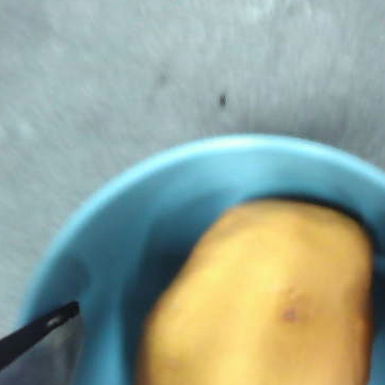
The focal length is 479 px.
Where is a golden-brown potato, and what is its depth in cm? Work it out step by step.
Location: (256, 332)
Endpoints: (142, 339), (371, 339)
Size in pixels = 371 - 142 = 229 px
Actual size ≈ 6.1 cm
Depth = focal length * actual size / size in pixels = 479 * 6.1 / 229 = 12.8 cm
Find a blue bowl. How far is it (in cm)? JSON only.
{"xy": [103, 277], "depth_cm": 14.1}
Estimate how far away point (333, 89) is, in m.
0.182
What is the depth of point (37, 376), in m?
0.107
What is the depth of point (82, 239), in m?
0.127
